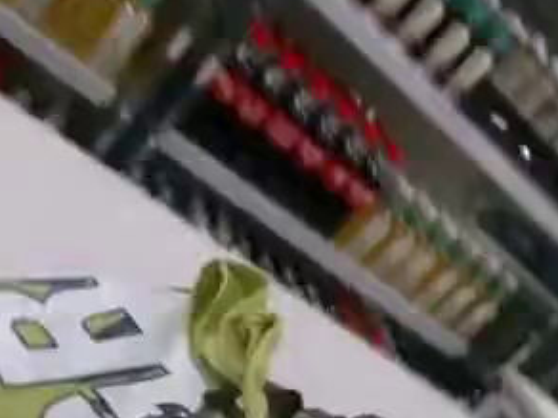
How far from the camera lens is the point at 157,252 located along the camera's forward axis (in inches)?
20.83

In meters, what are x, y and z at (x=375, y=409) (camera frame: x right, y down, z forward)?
(0.093, 0.196, 0.619)

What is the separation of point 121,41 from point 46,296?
0.774m

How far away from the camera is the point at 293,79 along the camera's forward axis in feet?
3.864

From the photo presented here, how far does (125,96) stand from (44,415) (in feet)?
2.653

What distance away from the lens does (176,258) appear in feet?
1.800

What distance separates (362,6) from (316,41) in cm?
26.2

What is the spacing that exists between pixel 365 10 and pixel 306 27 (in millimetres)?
254

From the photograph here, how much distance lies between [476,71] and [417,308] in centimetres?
52.0

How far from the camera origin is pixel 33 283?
0.363 meters

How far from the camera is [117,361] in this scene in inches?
14.42

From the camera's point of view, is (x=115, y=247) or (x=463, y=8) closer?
(x=115, y=247)

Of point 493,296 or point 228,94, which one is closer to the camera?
point 228,94

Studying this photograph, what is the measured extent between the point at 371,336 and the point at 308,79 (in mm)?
628

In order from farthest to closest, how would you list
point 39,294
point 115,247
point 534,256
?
1. point 534,256
2. point 115,247
3. point 39,294

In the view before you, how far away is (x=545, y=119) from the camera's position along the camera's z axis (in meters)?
1.350

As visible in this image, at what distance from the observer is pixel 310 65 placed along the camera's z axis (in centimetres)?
124.0

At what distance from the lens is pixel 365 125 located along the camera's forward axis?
125.8 centimetres

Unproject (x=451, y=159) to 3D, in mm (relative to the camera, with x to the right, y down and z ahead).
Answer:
(443, -126, 1704)

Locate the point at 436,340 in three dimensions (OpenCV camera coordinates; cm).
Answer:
(35.8, 30.5, 148.0)

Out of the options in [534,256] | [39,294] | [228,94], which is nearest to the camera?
[39,294]

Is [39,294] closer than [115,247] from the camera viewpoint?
Yes

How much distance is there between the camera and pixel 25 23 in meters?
0.989
